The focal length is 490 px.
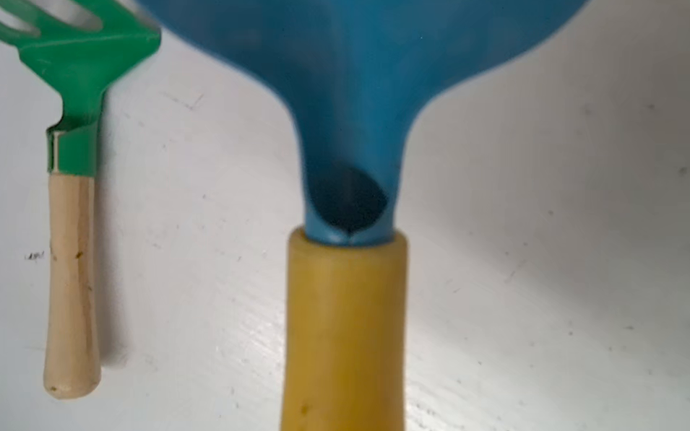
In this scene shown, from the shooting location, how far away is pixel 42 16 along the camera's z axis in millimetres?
188

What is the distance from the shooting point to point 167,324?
0.703ft

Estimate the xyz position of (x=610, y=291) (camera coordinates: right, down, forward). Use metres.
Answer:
(0.094, 0.026, 0.175)

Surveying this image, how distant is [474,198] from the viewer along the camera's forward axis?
0.601 feet

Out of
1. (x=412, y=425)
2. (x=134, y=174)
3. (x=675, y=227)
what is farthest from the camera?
(x=134, y=174)

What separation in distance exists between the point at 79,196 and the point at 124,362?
0.074 m

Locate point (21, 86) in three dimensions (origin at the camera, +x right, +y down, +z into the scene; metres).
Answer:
(-0.149, -0.055, 0.224)

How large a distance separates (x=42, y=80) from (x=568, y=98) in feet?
0.722

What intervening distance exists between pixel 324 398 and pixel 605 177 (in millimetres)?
144

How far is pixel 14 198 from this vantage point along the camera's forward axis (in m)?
0.229

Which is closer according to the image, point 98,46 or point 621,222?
point 621,222

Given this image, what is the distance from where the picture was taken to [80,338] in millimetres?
200

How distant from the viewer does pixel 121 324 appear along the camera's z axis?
22.0 cm

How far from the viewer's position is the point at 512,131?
179mm

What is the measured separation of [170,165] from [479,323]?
0.464 ft

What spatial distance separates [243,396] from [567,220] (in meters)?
0.147

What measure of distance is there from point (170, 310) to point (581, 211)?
17.1cm

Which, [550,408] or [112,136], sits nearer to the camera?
[550,408]

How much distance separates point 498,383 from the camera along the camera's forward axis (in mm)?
185

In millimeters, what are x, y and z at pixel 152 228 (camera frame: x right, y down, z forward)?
(-85, 6, 213)

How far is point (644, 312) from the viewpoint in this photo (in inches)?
6.81

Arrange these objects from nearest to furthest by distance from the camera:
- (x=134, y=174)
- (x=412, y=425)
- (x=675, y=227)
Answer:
(x=675, y=227), (x=412, y=425), (x=134, y=174)

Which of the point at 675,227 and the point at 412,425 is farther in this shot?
the point at 412,425
